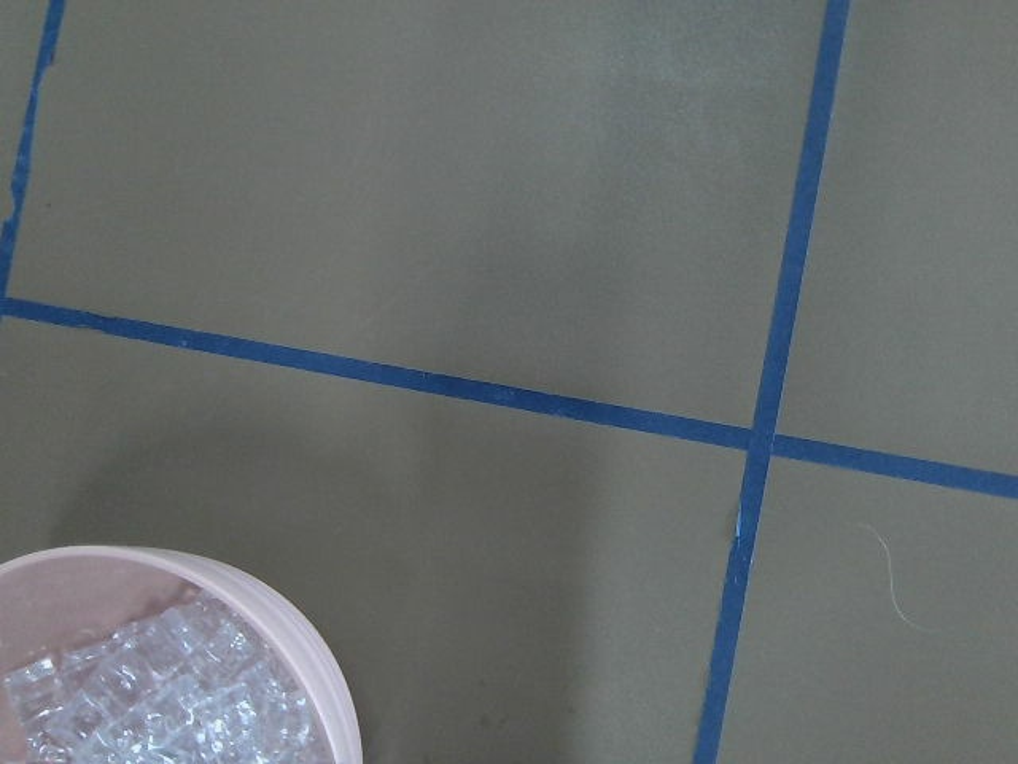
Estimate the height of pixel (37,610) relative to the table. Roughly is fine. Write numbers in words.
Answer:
fifty-six millimetres
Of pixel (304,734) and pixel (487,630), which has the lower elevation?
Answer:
pixel (487,630)
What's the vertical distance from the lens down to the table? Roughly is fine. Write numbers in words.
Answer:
three hundred fifty-four millimetres
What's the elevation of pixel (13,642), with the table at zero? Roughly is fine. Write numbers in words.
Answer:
fifty-three millimetres
